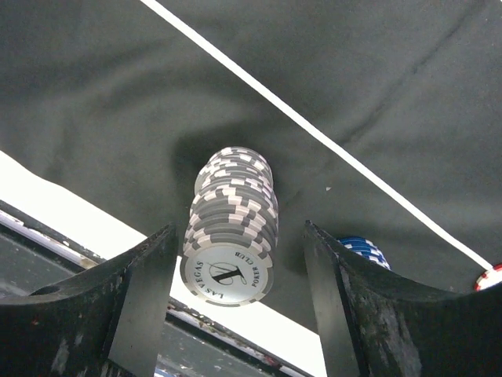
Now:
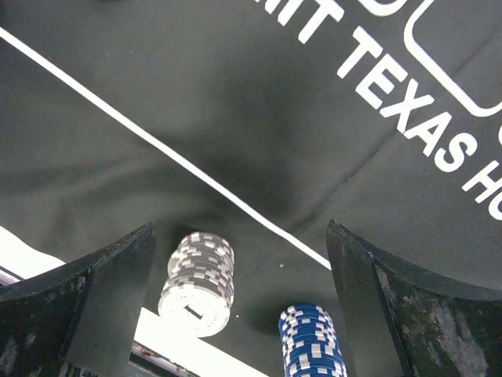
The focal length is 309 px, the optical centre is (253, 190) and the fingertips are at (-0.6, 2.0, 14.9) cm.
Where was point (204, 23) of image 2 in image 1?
out of view
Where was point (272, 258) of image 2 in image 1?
[317, 179]
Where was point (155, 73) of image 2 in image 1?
out of view
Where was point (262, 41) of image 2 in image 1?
out of view
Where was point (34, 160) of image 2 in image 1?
[29, 56]
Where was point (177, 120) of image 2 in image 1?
out of view
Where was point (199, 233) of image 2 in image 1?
[232, 149]
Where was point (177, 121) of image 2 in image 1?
out of view
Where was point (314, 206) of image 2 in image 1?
[373, 107]
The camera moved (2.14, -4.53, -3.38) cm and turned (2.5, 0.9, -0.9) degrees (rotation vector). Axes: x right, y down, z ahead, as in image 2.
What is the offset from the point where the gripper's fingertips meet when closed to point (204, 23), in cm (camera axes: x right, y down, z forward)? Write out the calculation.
Same point in image 1: out of view, so can't triangulate
Depth by eye: about 15.5 cm
Right of the camera = (x - centre x) * depth / focal length = (204 - 253) * 15.5 / 309 = -2.5 cm
Down from the camera = (y - centre y) * depth / focal length = (23 - 190) * 15.5 / 309 = -8.4 cm
Offset = (right, down, depth) - fingertips = (-2.5, -8.4, 15.5) - (-0.6, 2.0, 14.9) = (-1.9, -10.4, 0.6) cm
Would closing now pinch that exact spot? no
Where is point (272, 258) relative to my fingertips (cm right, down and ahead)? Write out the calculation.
Same point in image 1: (317, 179)
Lens distortion: small
Without the rotation = (317, 179) rotated by (-2.5, -0.9, 0.9) degrees = (312, 193)
Shift in y = 193 - 258 = -65 px
Pixels from centre = 193 - 190 = 3 px
Depth = (focal length * move down - pixels from centre * move ahead) / shift = (309 * (-4.53) - 3 * (-3.38)) / (-65) = (-1399.77 - (-10.14)) / (-65) = -1389.63 / (-65) = 21.4 cm
Right of the camera = (x - centre x) * depth / focal length = (272 - 253) * 21.4 / 309 = 1.3 cm
Down from the camera = (y - centre y) * depth / focal length = (258 - 190) * 21.4 / 309 = 4.7 cm
Offset = (right, down, depth) - fingertips = (1.3, 4.7, 21.4) - (-0.6, 2.0, 14.9) = (1.9, 2.7, 6.5) cm
Would closing now pinch that exact spot? no
